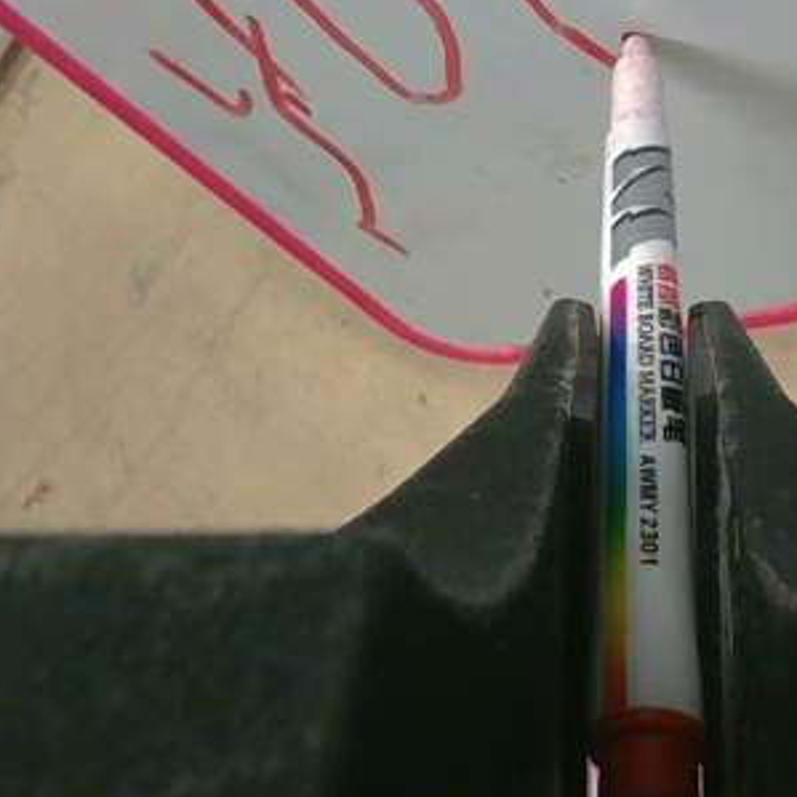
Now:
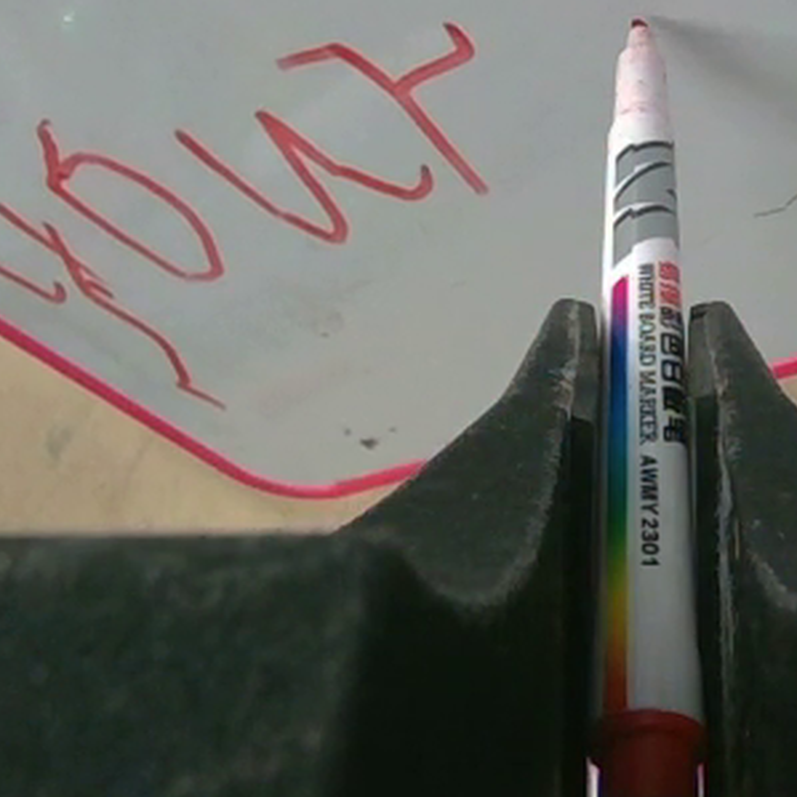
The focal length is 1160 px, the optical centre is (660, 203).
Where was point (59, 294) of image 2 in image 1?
[242, 109]
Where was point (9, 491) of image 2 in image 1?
[84, 327]
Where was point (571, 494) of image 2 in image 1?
on the gripper
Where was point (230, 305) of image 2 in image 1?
[456, 137]
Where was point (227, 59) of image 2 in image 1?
out of view
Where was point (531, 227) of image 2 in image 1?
out of view
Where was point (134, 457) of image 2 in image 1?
[238, 300]
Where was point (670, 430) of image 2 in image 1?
on the gripper
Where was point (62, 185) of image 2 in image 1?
out of view
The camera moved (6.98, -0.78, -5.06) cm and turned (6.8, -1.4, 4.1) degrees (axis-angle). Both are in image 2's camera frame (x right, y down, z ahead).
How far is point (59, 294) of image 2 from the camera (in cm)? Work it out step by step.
In image 1: (242, 109)
Lens distortion: small
With the camera's turn undone = (242, 109) rotated by (-6.8, 1.4, -4.1) degrees = (273, 276)
Shift in x = 273 - 59 = 214 px
Pixels from centre = 273 - 660 = -387 px
Depth = (focal length · move right - pixels from centre · move ahead) / shift = (1160 · 6.98 - (-387) · (-5.06)) / 214 = (8096.8 - 1958.22) / 214 = 6138.58 / 214 = 28.7 cm
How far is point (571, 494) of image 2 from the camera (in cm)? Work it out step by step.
In image 1: it moves with the camera, so can't triangulate
Depth by eye ≈ 10.6 cm
